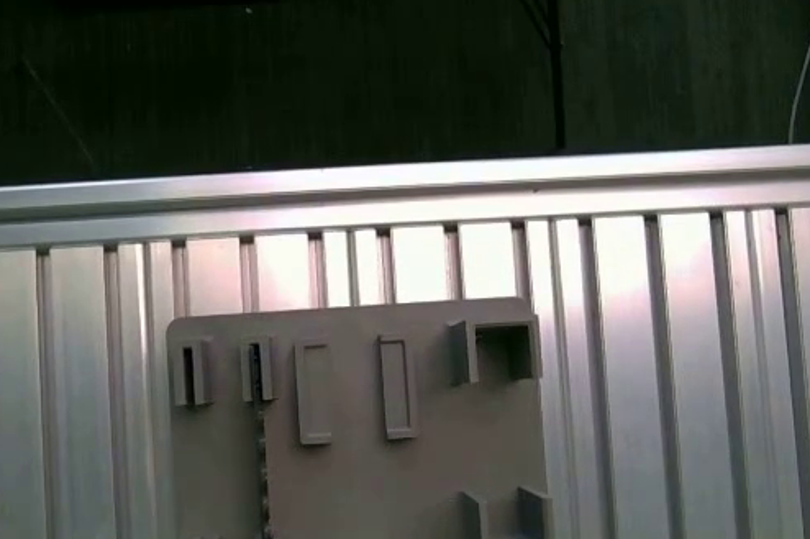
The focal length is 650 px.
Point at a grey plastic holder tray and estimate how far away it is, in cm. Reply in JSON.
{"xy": [402, 407], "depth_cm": 35.8}
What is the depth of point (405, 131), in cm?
119.5
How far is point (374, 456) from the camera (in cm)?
36.5
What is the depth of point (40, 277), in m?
0.375
